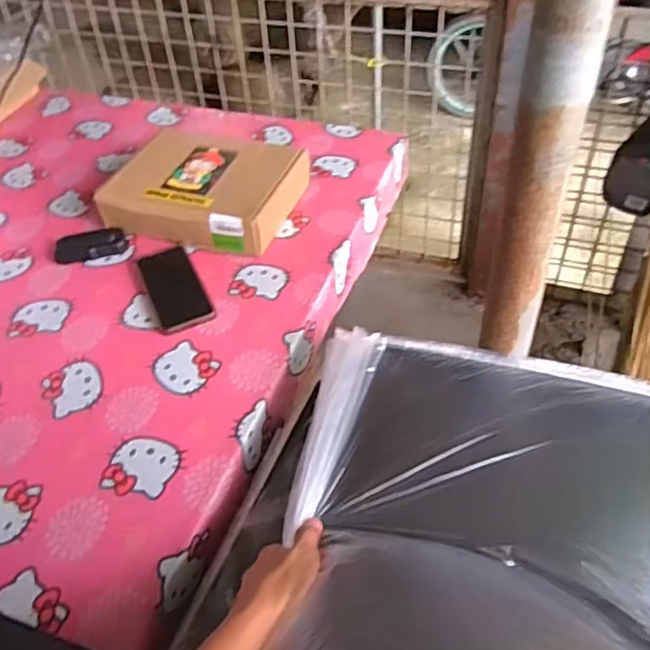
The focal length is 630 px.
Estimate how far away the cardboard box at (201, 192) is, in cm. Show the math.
Opposite edges: (107, 180), (296, 206)
True size parallel to the image plane: about 30.7 cm
Size in pixels = sqrt((296 - 107)^2 + (206 - 180)^2) = 191 px
Depth = focal length * true size / size in pixels = 630 * 30.7 / 191 = 101.3 cm
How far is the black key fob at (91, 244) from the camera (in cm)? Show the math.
Opposite edges: (53, 254), (128, 238)
True size parallel to the image plane: about 11.9 cm
Size in pixels = sqrt((128 - 53)^2 + (254 - 238)^2) = 77 px
Depth = focal length * true size / size in pixels = 630 * 11.9 / 77 = 97.4 cm
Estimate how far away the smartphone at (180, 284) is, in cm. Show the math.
Opposite edges: (158, 252), (191, 327)
True size parallel to the image plane: about 11.7 cm
Size in pixels = sqrt((191 - 158)^2 + (327 - 252)^2) = 82 px
Depth = focal length * true size / size in pixels = 630 * 11.7 / 82 = 89.9 cm
